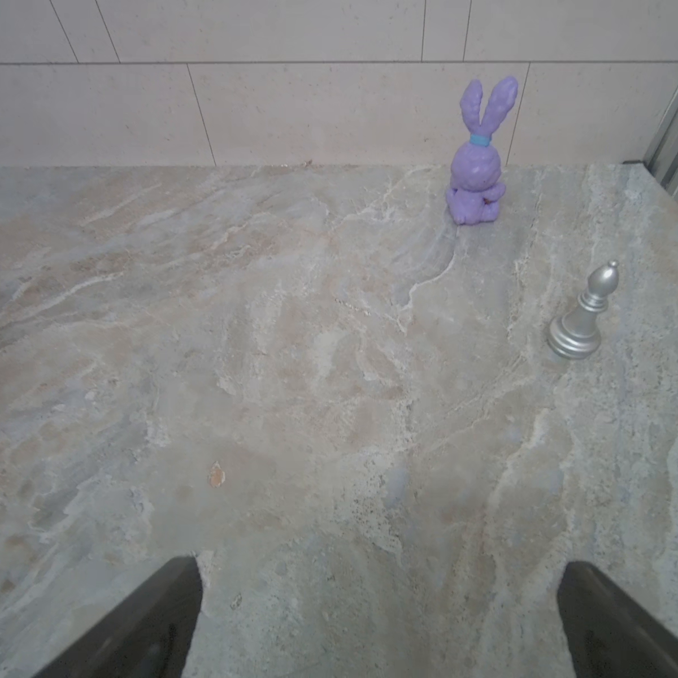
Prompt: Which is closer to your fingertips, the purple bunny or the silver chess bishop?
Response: the silver chess bishop

